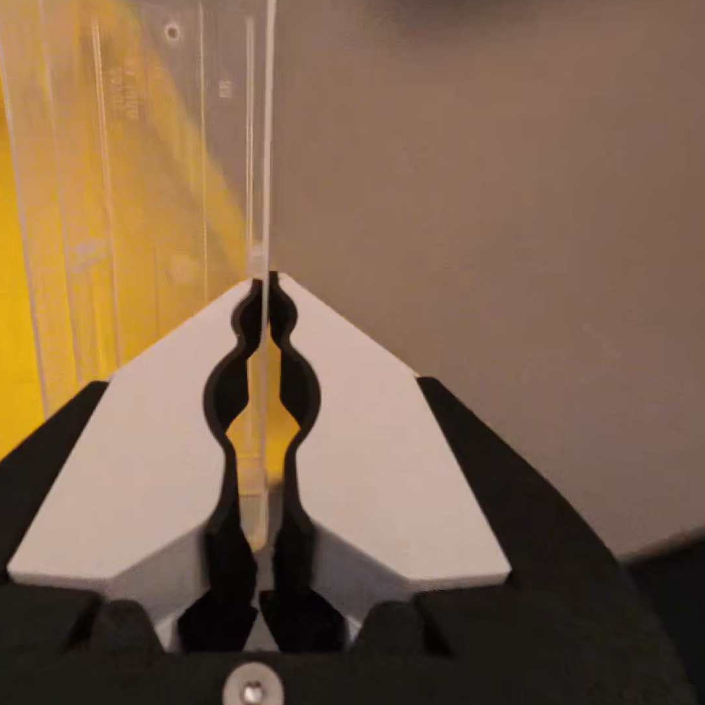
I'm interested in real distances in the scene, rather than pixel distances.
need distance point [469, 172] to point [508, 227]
37 mm
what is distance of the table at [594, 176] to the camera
300 mm
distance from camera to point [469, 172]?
300 mm
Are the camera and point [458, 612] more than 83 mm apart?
no
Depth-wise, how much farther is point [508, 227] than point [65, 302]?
161 mm
